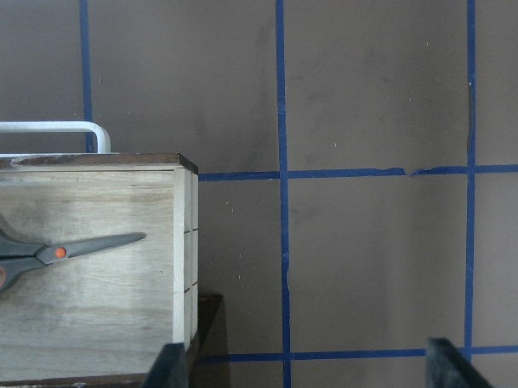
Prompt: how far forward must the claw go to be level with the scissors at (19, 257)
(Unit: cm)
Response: 22.0 cm

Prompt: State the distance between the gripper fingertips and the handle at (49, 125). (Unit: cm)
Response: 31.5 cm

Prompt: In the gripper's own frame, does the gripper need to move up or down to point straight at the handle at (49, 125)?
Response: up

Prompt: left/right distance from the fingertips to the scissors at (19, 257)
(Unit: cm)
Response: left by 26.1 cm

